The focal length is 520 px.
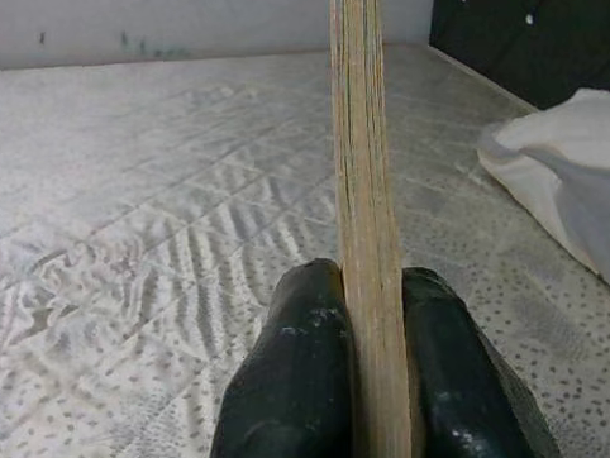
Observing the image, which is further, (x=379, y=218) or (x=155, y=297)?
(x=155, y=297)

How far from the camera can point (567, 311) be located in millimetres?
604

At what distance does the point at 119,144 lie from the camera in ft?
3.14

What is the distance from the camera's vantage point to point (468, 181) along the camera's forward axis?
0.86 meters

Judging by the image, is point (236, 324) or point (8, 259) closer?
point (236, 324)

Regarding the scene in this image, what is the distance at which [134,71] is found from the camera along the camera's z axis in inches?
50.97

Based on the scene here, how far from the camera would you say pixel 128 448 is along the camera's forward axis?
17.72 inches

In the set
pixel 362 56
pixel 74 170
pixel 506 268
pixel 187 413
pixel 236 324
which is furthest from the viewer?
pixel 74 170

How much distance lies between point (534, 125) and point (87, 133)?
2.581ft

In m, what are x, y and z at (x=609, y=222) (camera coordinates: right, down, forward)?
(0.372, -0.009, 0.612)

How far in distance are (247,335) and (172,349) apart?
79mm

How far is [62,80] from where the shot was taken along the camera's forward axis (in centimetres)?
124.4

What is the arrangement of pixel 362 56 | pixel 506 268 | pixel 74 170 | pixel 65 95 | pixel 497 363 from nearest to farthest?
pixel 497 363, pixel 362 56, pixel 506 268, pixel 74 170, pixel 65 95

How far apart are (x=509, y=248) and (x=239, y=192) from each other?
1.346 ft

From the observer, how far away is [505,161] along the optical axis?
77.2cm

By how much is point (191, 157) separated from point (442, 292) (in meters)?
0.88

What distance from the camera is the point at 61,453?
0.45 meters

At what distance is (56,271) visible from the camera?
25.92 inches

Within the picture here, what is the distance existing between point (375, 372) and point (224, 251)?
63.1 centimetres

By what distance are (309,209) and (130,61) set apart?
83.8 cm

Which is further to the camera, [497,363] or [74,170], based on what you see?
[74,170]

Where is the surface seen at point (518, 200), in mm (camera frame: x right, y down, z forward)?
(326, -43, 776)

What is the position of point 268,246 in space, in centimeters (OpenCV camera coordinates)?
(-4.8, 2.4, 70.0)
